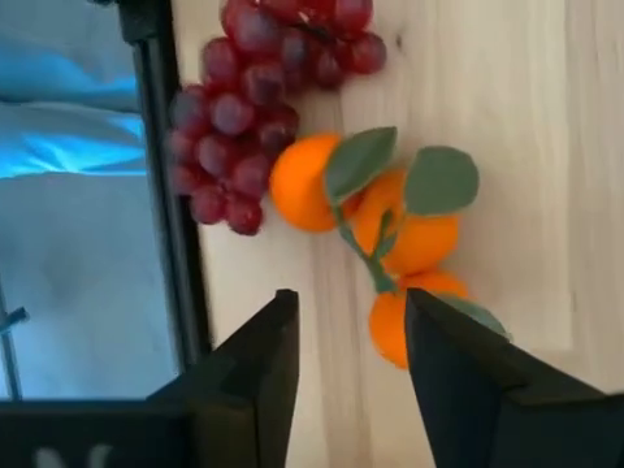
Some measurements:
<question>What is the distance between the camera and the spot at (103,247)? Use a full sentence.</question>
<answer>The range from the camera to the spot at (103,247) is 1.47 m.</answer>
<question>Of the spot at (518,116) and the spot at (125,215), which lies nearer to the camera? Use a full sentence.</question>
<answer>Measured from the camera, the closer of the spot at (518,116) and the spot at (125,215) is the spot at (518,116).</answer>
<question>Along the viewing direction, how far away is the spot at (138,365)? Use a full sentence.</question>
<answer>The z-distance from the camera to the spot at (138,365) is 1.50 m.</answer>
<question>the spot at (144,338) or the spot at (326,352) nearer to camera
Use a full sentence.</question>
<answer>In the comparison between the spot at (144,338) and the spot at (326,352), the closer to the camera is the spot at (326,352).</answer>
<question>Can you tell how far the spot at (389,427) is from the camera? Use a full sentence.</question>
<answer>The photo places the spot at (389,427) at a depth of 0.21 m.</answer>
